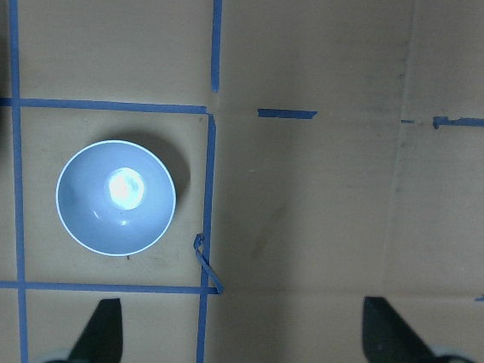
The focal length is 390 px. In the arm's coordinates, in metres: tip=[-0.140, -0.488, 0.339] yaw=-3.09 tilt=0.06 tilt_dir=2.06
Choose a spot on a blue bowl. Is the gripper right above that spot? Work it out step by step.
Blue bowl: pixel (116, 197)
Spot straight below the gripper: (217, 163)
Offset right in the picture ≈ -0.128 m
Offset up in the picture ≈ -0.042 m
Picture right, in the arm's axes = (cos(yaw), sin(yaw)) = (cos(-3.09), sin(-3.09)) = (-0.999, -0.052)
Picture up, in the arm's axes = (-sin(yaw), cos(yaw)) = (0.052, -0.999)
Move = offset right * picture right + offset up * picture up = -0.128 * (-0.999, -0.052) + (-0.042) * (0.052, -0.999) = (0.126, 0.049) m
New position = tip + move = (-0.140, -0.488) + (0.126, 0.049) = (-0.014, -0.439) m
Length of the move = sqrt(0.126^2 + 0.049^2) = 0.135 m
Lined up (within 0.02 m)? 0.135 >= 0.02, so no
